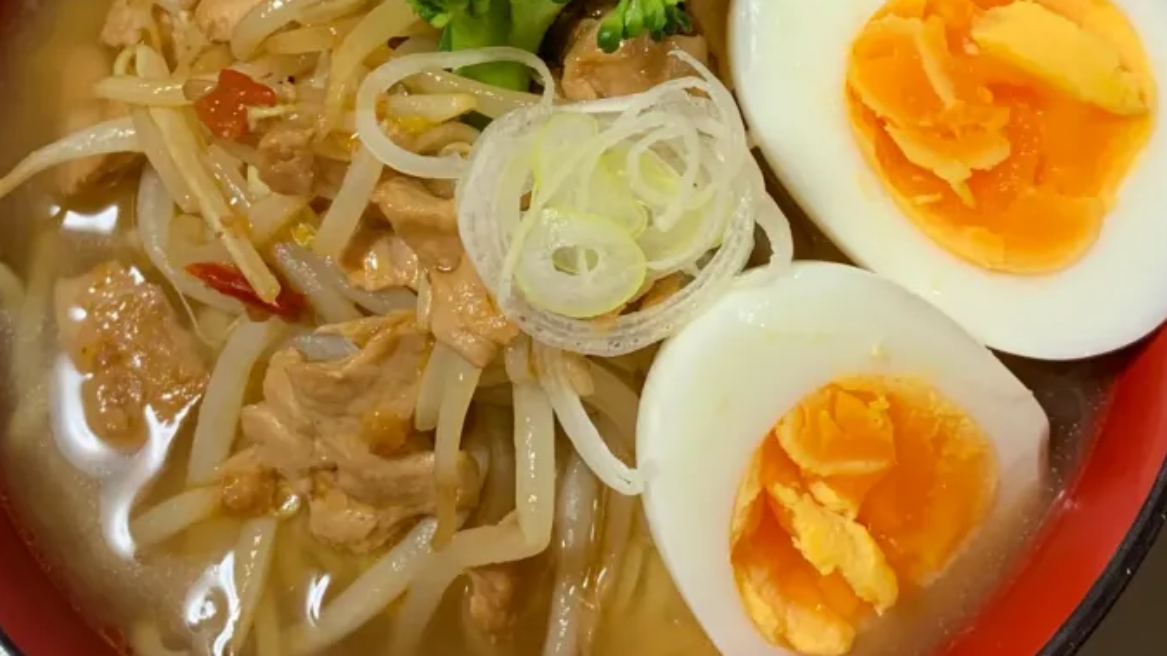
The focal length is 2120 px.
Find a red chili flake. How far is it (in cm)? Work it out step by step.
Location: (245, 289)
Edges: (186, 265), (303, 312)
Apparent size = sqrt((303 - 186)^2 + (312 - 265)^2) = 126 px
True size ≈ 1.4 cm
Depth = focal length * true size / apparent size = 2120 * 1.4 / 126 = 23.6 cm
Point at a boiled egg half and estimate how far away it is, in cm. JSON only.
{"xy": [986, 111], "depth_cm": 21.5}
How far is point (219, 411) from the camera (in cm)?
22.6
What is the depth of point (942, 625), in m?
0.221
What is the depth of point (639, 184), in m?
0.208
